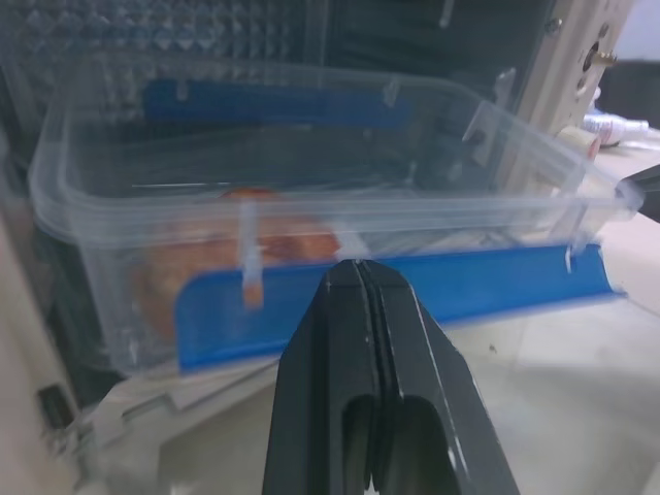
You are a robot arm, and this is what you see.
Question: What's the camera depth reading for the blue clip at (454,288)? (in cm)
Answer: That's 13.2 cm.

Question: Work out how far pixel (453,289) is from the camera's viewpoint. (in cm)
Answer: It's 13.2 cm away.

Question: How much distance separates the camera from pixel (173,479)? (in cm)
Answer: Close to 15.0 cm.

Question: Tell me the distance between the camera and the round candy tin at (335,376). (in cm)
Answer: I don't see a round candy tin.

